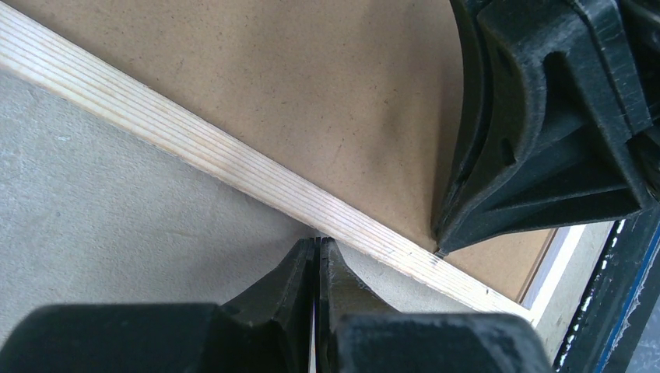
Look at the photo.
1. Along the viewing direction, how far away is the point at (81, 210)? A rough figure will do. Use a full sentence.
In camera coordinates, the point at (81, 210) has a depth of 0.11 m.
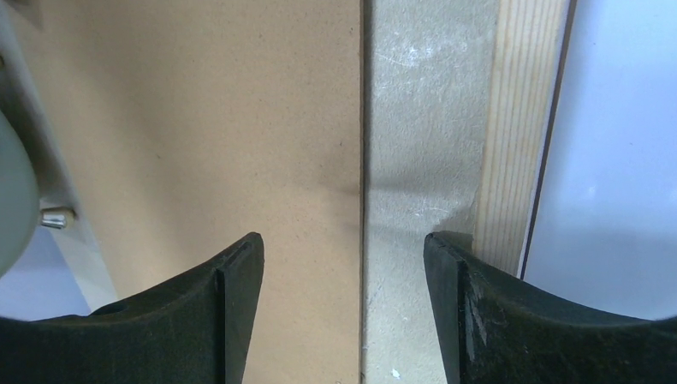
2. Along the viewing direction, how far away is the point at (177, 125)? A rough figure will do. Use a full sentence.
In camera coordinates, the point at (177, 125) has a depth of 0.22 m.
